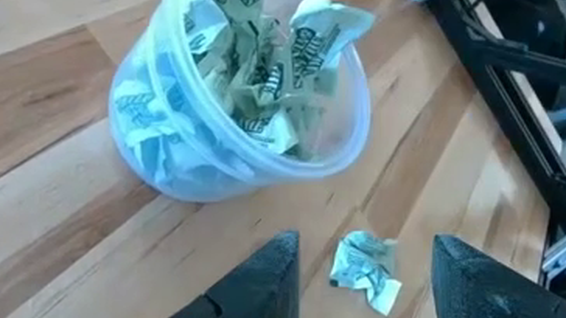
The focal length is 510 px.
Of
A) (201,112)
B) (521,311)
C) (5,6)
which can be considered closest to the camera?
(521,311)

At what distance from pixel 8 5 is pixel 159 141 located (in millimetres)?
99

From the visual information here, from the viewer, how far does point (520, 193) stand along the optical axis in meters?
0.544

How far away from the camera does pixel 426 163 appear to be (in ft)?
1.418

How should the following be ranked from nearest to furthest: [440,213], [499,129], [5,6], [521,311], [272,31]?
[521,311] < [272,31] < [5,6] < [440,213] < [499,129]

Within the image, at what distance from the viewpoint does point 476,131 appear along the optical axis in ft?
1.714

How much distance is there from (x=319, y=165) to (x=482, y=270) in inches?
4.63

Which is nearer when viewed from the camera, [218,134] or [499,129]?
[218,134]

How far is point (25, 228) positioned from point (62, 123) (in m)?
0.051

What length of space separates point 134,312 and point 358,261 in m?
0.147

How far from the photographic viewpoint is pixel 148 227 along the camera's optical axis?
9.50 inches

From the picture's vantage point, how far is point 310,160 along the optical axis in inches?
8.34

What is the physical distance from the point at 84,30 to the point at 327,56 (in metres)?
0.125

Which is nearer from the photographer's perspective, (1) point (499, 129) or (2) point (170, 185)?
(2) point (170, 185)

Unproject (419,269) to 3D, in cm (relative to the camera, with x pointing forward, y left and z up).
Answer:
(37.0, -10.3, -8.3)

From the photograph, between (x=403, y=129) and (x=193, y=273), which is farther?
(x=403, y=129)

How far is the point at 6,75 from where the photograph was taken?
225 mm

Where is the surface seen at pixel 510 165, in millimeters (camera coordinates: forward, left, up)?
(555, -261, -7)

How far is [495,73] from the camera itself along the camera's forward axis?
1.844 feet

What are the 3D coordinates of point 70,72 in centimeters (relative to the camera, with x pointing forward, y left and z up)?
(24.5, 9.8, 4.0)

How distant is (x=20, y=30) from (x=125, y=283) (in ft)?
0.401

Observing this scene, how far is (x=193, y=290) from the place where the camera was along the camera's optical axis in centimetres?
24.4

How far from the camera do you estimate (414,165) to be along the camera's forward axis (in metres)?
0.417
